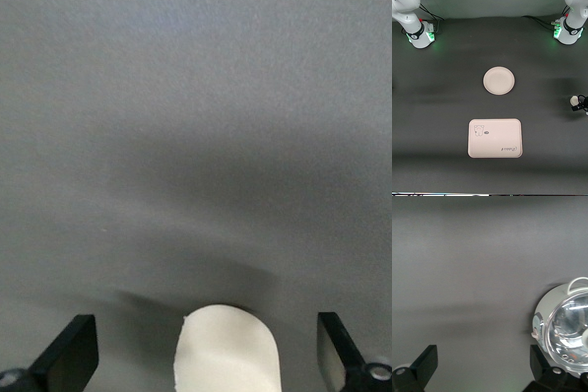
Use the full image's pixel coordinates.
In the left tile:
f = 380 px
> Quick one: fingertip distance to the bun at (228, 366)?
Looks like 0.023 m.
